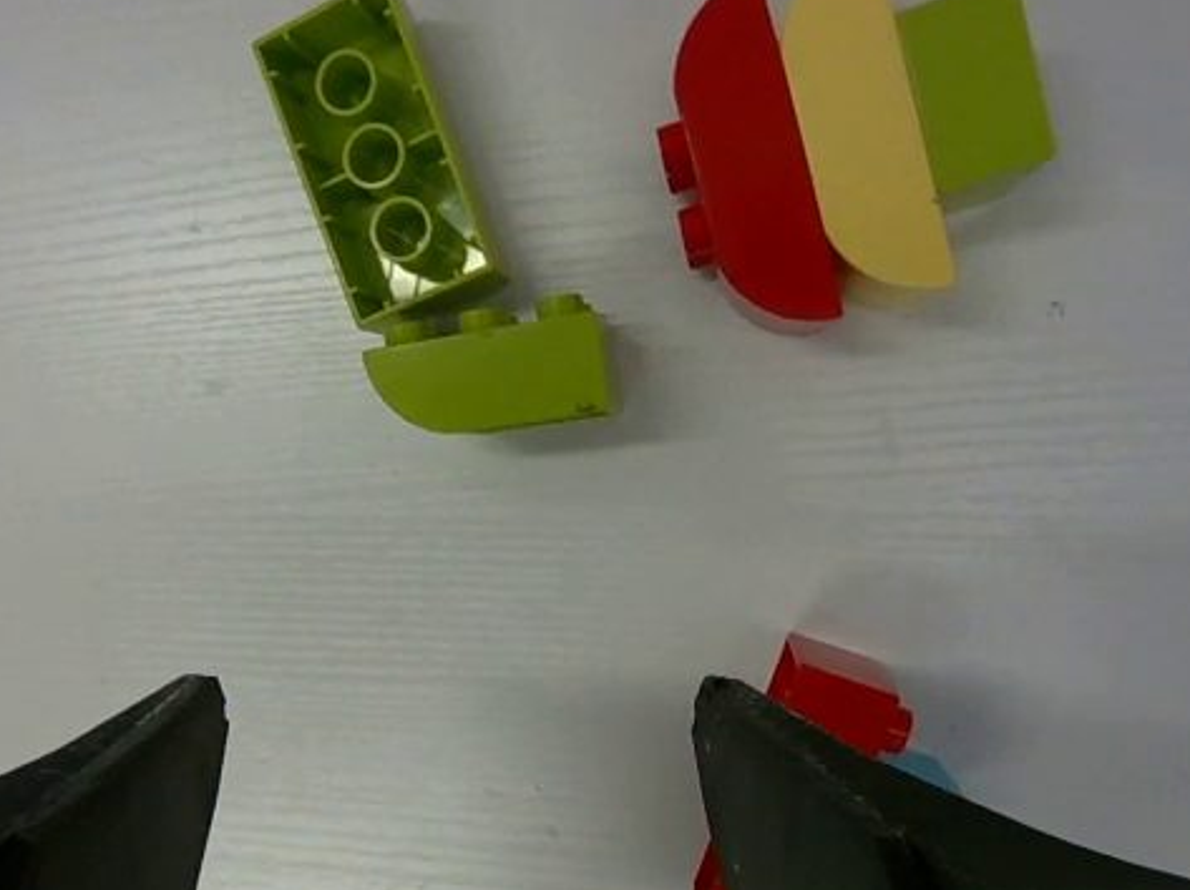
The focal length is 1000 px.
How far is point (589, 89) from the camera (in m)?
0.209
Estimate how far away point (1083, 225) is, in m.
0.190
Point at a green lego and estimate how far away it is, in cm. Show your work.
Pixel: (489, 375)
Edges: (373, 384), (602, 352)
Apparent size = √((602 − 373)² + (384 − 352)²) = 231 px
Actual size ≈ 4.5 cm
Depth = focal length × actual size / apparent size = 1000 × 4.5 / 231 = 19.5 cm
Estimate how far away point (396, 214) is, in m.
0.204
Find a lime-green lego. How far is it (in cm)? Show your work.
Pixel: (348, 79)
Edges: (320, 9), (435, 309)
Apparent size = √((435 − 320)² + (309 − 9)²) = 321 px
Actual size ≈ 6.5 cm
Depth = focal length × actual size / apparent size = 1000 × 6.5 / 321 = 20.2 cm
